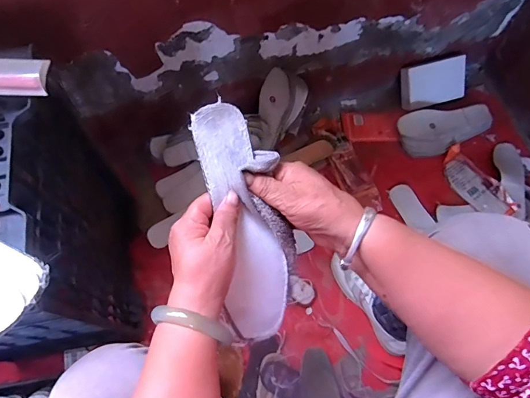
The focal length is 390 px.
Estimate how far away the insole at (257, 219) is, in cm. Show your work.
Edges: (225, 102), (269, 338)
Physical size ~ 23.4 cm
Size in pixels = sqrt((269 - 225)**2 + (338 - 102)**2) = 240 px
Depth = focal length * physical size / size in pixels = 390 * 23.4 / 240 = 38.0 cm
